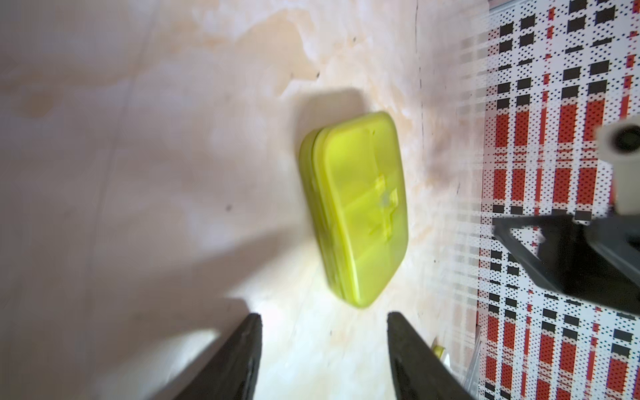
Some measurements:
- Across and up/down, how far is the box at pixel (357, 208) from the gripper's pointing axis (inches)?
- Move the gripper 0.7 in right and 1.2 in up.
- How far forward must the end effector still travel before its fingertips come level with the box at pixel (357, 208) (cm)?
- 3.8 cm.
